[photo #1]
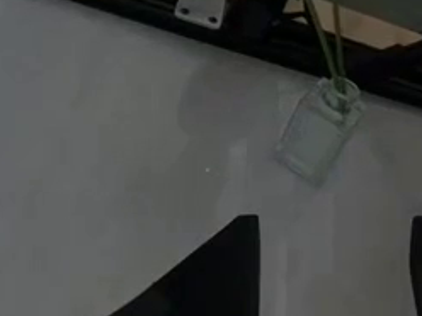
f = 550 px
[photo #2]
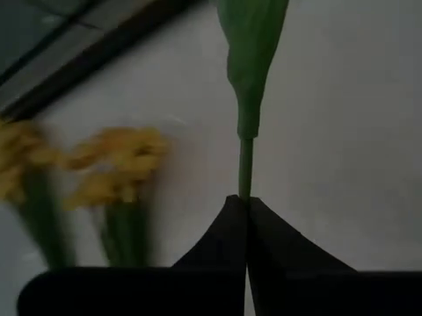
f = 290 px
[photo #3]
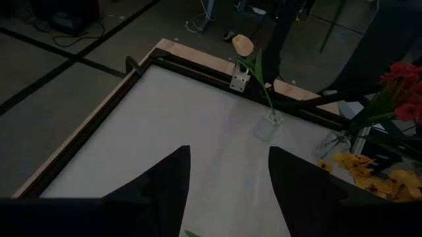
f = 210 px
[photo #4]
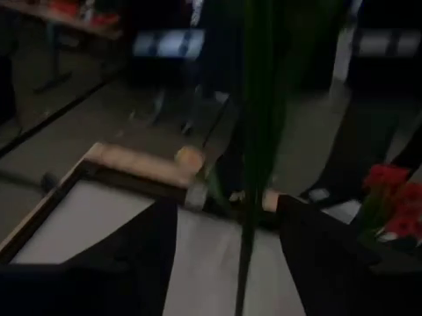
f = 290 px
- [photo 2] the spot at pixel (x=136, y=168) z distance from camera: 0.212m
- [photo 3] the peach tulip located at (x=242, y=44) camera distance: 0.400m
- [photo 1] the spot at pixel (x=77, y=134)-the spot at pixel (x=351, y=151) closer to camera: the spot at pixel (x=77, y=134)
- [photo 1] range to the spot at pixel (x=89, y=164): 0.454m
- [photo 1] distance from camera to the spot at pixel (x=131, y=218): 0.430m
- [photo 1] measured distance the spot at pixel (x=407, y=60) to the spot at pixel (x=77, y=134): 0.360m
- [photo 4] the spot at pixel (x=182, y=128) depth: 2.939m
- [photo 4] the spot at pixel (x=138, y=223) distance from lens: 0.079m
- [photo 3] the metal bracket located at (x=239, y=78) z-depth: 0.751m
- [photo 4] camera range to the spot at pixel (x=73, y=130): 2.388m
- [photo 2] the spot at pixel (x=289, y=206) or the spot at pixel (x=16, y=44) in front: the spot at pixel (x=289, y=206)
